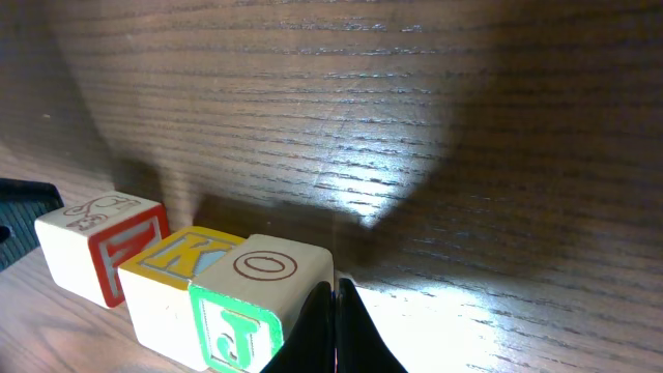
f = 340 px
Query: is the point at <236, 345> more distant from the lens than the point at <521, 17>
Result: Yes.
Query: is the point at <526, 86> more distant from the lens than the point at <227, 283>
Result: No.
Query: is the point at <470, 178> more distant from the lens than the point at <99, 47>
Result: No.
Query: The point at <521, 17> to the point at <99, 47>, how far (millimeters)?
Result: 126 millimetres.
Query: What distance separates the point at <227, 283> from the point at <526, 86> (millimeters)?
Result: 82 millimetres.
Query: I want to know how far the point at <469, 305> is from the camera. (in millimeters)
Result: 87 millimetres.
